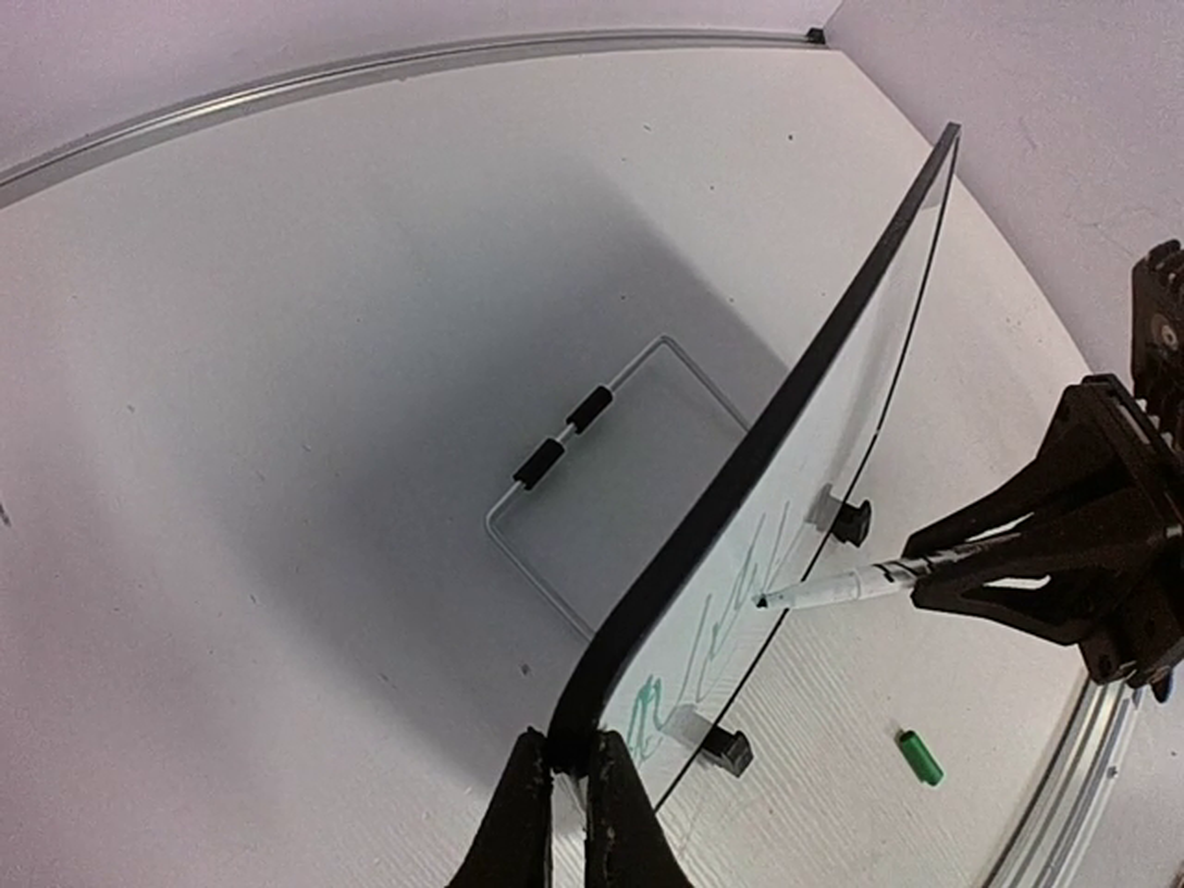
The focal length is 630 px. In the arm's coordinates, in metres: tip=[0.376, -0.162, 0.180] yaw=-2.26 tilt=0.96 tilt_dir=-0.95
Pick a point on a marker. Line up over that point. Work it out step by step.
Marker: pixel (842, 589)
Where the gripper would land: (436, 733)
Offset right in the picture ≈ 0.101 m
Offset up in the picture ≈ 0.041 m
Picture right, in the arm's axes = (cos(yaw), sin(yaw)) = (cos(-2.26), sin(-2.26)) = (-0.636, -0.772)
Picture up, in the arm's axes = (-sin(yaw), cos(yaw)) = (0.772, -0.636)
Move = offset right × picture right + offset up × picture up = 0.101 × (-0.636, -0.772) + 0.041 × (0.772, -0.636) = (-0.033, -0.104) m
Goal = tip + move = (0.376, -0.162) + (-0.033, -0.104) = (0.343, -0.266) m
Distance to move = √((-0.033)² + (-0.104)²) = 0.109 m
Lined up before the move (within 0.02 m)? 0.109 ≥ 0.02, so no
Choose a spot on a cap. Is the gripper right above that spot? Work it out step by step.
Cap: pixel (920, 757)
Where the gripper would land: (436, 733)
Offset right in the picture ≈ 0.283 m
Offset up in the picture ≈ -0.032 m
Picture right, in the arm's axes = (cos(yaw), sin(yaw)) = (cos(-2.26), sin(-2.26)) = (-0.636, -0.772)
Picture up, in the arm's axes = (-sin(yaw), cos(yaw)) = (0.772, -0.636)
Move = offset right × picture right + offset up × picture up = 0.283 × (-0.636, -0.772) + (-0.032) × (0.772, -0.636) = (-0.205, -0.198) m
Goal = tip + move = (0.376, -0.162) + (-0.205, -0.198) = (0.171, -0.360) m
Distance to move = √((-0.205)² + (-0.198)²) = 0.285 m
Lined up (within 0.02 m)? 0.285 ≥ 0.02, so no
